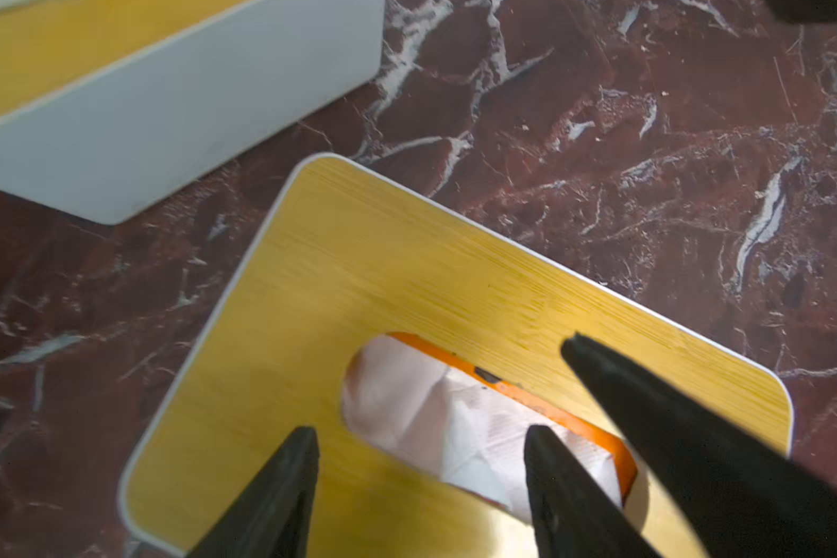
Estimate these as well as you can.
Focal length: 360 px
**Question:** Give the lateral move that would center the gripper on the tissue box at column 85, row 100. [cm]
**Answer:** 13 centimeters left

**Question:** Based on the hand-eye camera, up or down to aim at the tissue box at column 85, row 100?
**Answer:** Up

